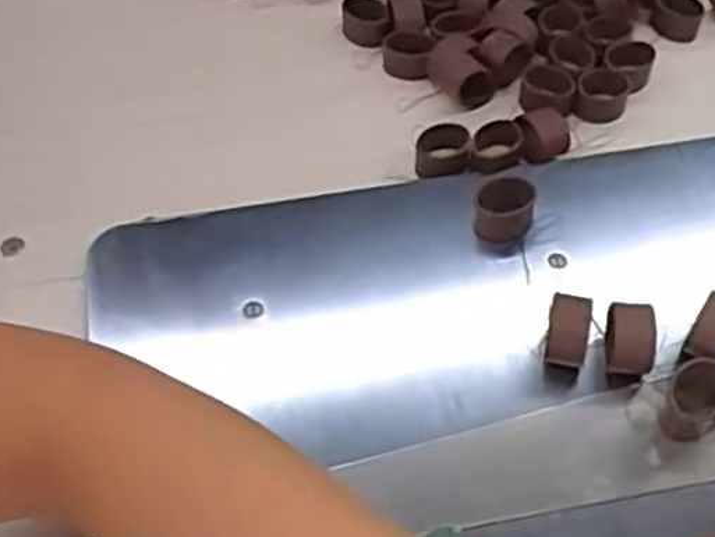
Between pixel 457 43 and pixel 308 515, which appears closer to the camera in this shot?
pixel 308 515

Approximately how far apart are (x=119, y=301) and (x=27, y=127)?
0.141m

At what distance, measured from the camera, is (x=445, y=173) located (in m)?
0.487

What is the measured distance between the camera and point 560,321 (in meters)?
0.396

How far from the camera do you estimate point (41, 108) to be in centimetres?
54.2

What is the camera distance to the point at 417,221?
1.533 ft

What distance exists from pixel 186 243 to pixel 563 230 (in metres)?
0.193

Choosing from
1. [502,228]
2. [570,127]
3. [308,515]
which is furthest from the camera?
[570,127]

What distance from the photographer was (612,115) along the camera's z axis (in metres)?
0.513

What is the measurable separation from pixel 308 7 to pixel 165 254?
0.209m

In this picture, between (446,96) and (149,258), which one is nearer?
(149,258)

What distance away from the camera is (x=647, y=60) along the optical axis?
0.532m

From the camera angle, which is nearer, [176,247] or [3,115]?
[176,247]

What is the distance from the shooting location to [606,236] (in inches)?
18.71

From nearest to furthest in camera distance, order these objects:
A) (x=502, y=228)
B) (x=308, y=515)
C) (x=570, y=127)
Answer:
(x=308, y=515), (x=502, y=228), (x=570, y=127)

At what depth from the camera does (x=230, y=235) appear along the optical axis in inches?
18.54

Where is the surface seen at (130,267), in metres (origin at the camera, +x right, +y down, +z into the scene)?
(-0.113, -0.001, 0.462)

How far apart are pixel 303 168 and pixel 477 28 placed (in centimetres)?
14.0

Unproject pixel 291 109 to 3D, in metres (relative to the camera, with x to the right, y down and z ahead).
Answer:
(-0.037, -0.090, 0.529)

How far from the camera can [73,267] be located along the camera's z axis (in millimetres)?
465

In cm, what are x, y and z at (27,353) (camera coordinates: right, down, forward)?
(-11.4, 3.0, 32.3)

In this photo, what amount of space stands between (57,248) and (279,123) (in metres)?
0.138

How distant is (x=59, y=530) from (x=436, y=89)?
0.310 meters
